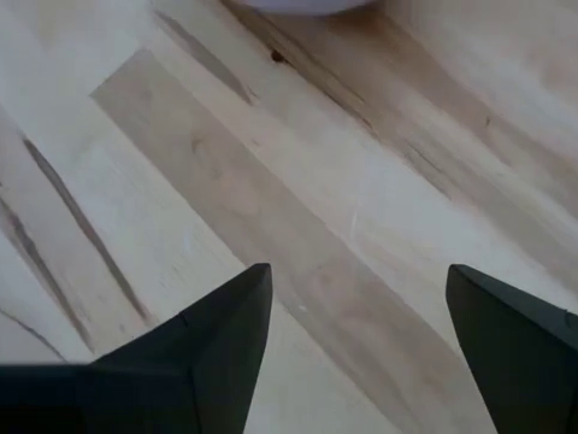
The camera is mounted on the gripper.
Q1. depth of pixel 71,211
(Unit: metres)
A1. 0.231 m

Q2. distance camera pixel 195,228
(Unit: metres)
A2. 0.214 m

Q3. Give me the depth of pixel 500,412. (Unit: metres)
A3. 0.077 m

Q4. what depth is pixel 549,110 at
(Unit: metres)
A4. 0.191 m

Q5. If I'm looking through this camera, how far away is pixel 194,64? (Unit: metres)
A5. 0.236 m

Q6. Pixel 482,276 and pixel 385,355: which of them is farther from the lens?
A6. pixel 385,355

